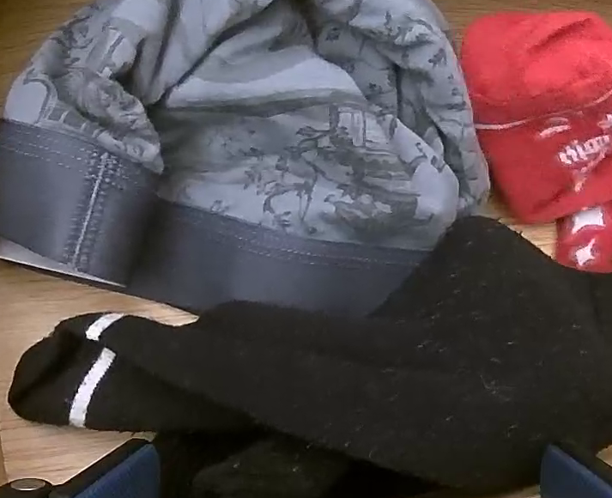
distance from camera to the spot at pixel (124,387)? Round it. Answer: 17 centimeters.
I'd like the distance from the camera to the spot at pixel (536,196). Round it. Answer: That's 24 centimeters.
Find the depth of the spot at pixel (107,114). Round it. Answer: 17 centimeters from the camera.
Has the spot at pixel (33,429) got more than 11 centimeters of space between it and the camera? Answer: yes
